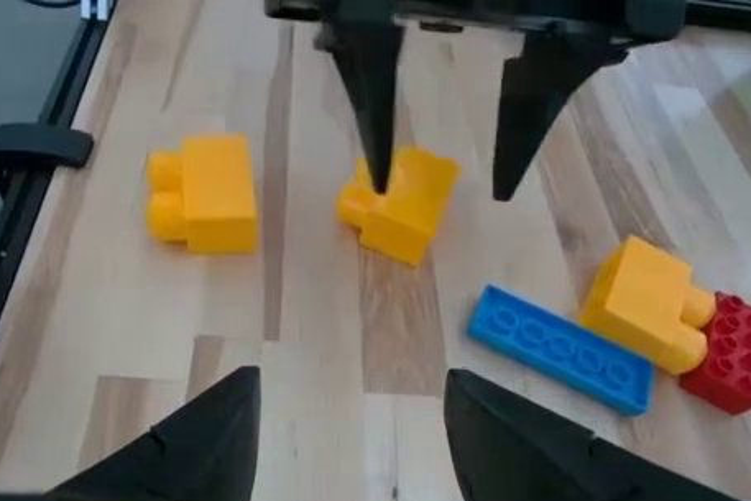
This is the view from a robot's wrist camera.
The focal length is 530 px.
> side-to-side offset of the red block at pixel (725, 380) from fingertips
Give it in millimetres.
From here, 212 millimetres right.
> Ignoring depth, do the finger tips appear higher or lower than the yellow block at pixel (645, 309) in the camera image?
In the camera image, the finger tips appear lower than the yellow block at pixel (645, 309).
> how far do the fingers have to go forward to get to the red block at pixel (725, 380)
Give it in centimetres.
It's 15.0 centimetres.
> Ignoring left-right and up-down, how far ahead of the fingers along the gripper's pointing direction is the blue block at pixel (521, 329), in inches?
6.6 inches in the pointing direction.
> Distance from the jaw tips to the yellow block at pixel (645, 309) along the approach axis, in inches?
Roughly 6.6 inches ahead of the tips.
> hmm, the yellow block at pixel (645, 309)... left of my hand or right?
Right, no doubt.
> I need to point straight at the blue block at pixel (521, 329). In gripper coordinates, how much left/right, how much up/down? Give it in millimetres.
Go 107 millimetres right and 62 millimetres down.
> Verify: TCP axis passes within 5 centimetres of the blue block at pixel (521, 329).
no
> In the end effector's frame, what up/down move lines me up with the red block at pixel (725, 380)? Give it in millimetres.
Shift 83 millimetres down.
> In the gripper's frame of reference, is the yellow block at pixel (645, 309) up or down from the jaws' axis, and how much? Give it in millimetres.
Go 50 millimetres down.
